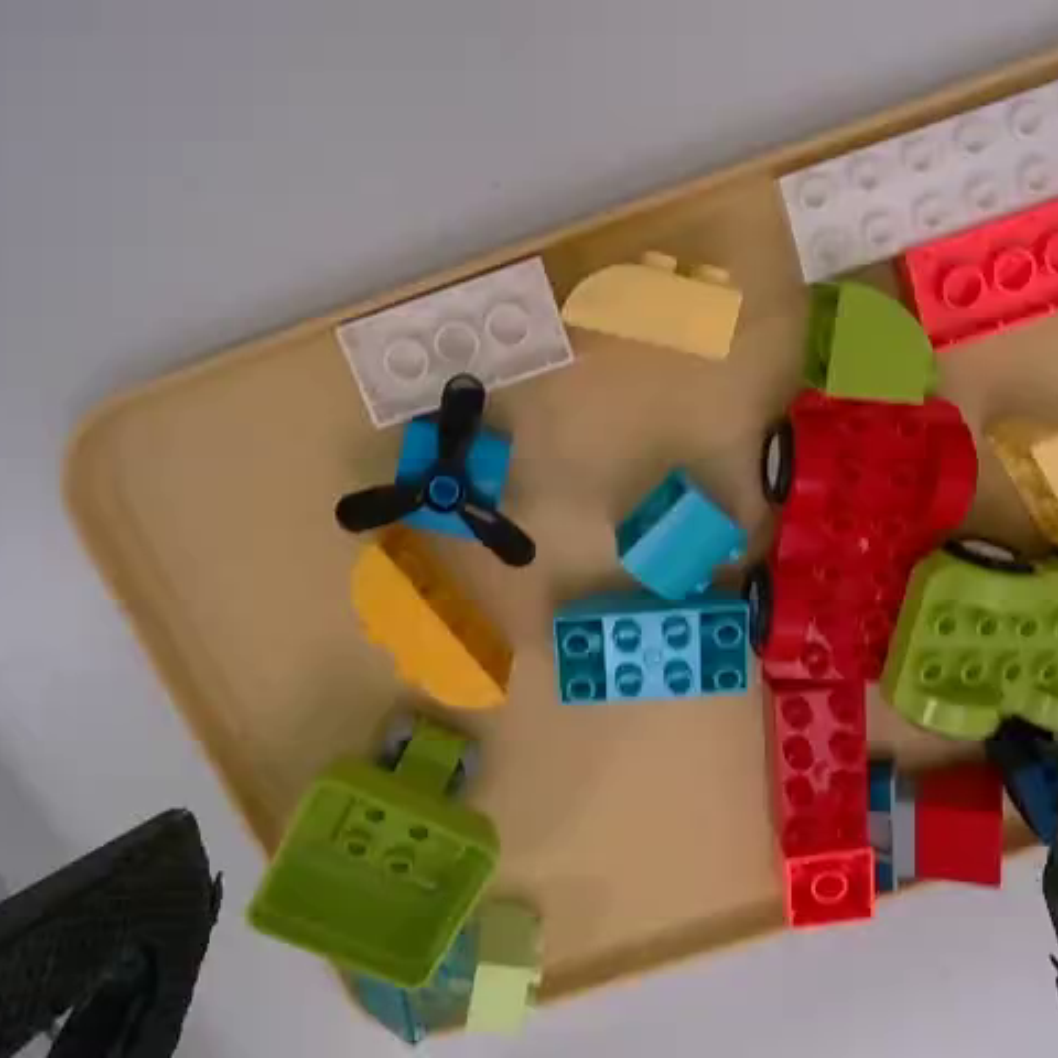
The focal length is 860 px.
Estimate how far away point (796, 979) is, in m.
0.357
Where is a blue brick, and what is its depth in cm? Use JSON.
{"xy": [651, 649], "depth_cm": 28.3}
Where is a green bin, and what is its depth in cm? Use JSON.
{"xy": [375, 867], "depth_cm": 30.1}
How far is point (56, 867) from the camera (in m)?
0.323
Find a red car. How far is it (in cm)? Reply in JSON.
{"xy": [860, 532], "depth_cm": 26.9}
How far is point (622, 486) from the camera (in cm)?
28.5
